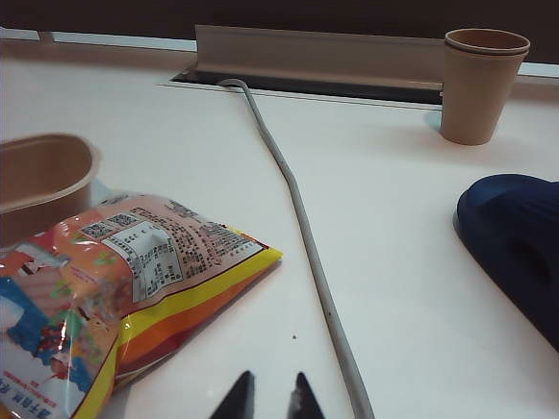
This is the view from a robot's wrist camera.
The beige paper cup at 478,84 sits 39.1 cm from the gripper's fingertips.
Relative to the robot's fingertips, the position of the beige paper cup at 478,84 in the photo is higher.
